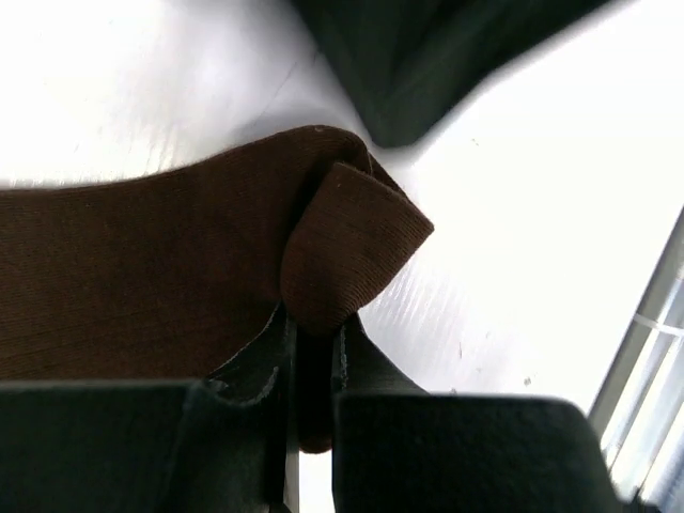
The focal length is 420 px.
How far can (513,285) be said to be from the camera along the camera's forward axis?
18.0 cm

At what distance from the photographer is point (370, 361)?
9.0cm

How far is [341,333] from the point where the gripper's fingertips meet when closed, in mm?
42

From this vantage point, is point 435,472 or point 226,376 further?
point 226,376

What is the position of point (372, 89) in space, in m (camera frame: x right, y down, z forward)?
(0.007, -0.036, 0.087)

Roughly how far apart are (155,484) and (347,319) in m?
0.091

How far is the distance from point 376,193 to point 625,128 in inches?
5.02

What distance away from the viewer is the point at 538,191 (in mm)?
172

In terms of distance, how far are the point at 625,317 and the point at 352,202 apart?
163 millimetres

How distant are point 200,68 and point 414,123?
0.240 feet

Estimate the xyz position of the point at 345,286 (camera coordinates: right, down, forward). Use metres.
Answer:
(0.002, 0.008, 0.122)

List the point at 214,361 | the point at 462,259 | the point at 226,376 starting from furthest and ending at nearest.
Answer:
1. the point at 462,259
2. the point at 214,361
3. the point at 226,376

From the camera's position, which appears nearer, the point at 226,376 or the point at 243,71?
the point at 226,376

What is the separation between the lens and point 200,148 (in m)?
0.135

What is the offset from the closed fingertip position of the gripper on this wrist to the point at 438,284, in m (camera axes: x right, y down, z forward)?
(0.046, -0.007, 0.021)

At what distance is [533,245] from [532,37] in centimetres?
11.6

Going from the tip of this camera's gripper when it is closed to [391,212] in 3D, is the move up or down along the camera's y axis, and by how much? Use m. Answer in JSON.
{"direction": "up", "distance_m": 0.032}

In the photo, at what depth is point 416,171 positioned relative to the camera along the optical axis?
0.156 m

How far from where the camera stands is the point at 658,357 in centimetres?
21.1

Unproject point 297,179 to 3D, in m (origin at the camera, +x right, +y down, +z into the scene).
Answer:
(-0.013, -0.025, 0.130)

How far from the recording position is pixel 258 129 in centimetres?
13.9

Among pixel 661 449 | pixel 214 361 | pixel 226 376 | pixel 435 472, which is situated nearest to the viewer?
pixel 435 472

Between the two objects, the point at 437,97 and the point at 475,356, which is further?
the point at 475,356

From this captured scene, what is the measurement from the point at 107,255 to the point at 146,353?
0.035 meters

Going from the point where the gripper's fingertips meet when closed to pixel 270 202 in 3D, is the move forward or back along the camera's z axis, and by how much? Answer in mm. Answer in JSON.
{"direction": "back", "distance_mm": 18}

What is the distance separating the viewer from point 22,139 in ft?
0.402

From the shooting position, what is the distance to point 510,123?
0.529 feet
